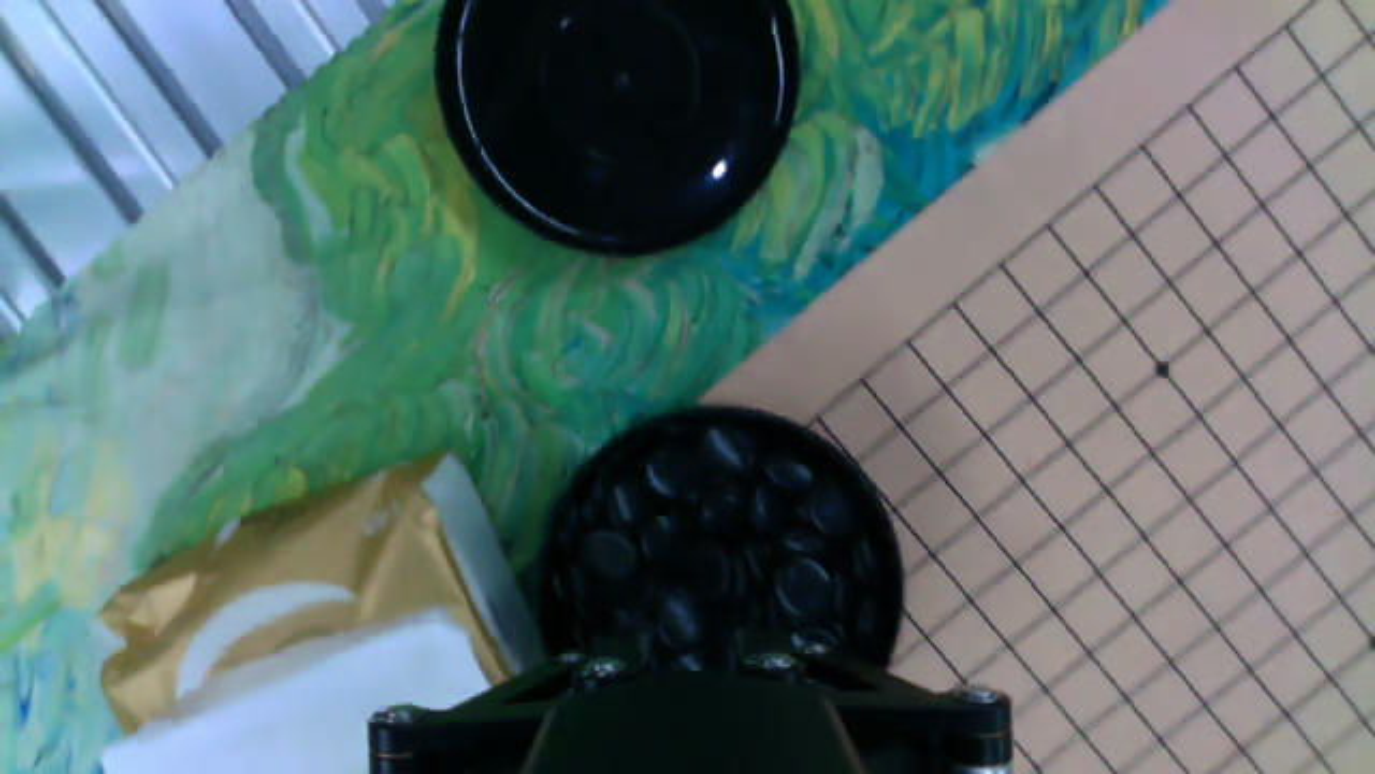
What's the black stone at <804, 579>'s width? The black stone at <804, 579>: about 1.9 cm.
